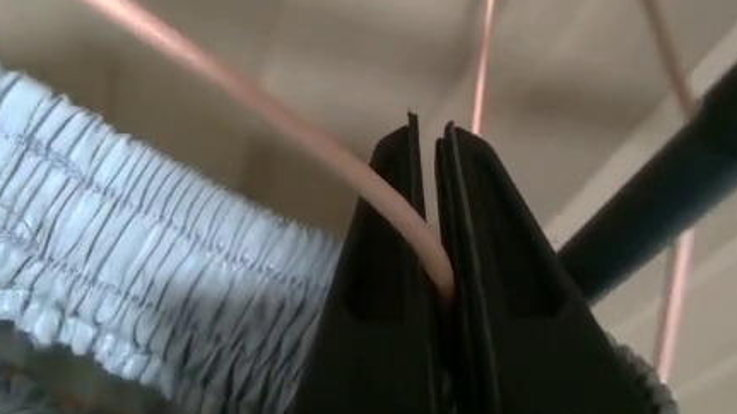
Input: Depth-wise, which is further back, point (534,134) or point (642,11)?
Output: point (534,134)
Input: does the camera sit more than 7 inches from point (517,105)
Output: yes
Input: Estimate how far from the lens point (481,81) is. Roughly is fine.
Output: around 15 inches
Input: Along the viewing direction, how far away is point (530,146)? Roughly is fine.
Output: around 17 inches
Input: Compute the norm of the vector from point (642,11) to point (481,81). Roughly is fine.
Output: around 4 inches
